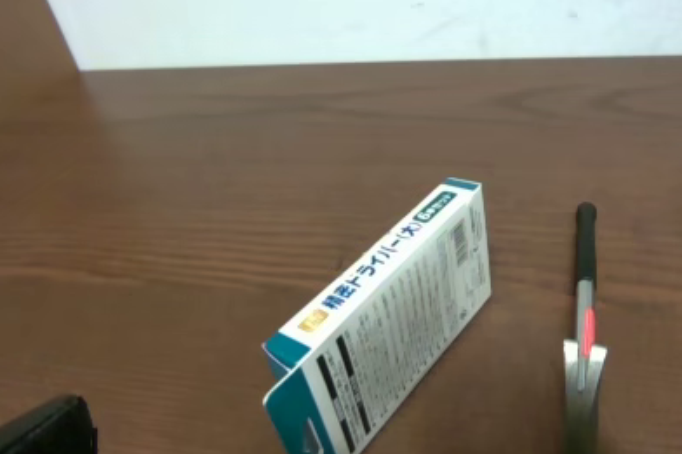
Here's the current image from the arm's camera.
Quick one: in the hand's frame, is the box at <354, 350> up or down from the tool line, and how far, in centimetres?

It's 7.7cm down in the gripper's frame.

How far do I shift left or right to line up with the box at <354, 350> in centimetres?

Best guess: 2.4cm left.

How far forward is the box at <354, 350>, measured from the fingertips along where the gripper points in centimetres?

11.2cm in the pointing direction.

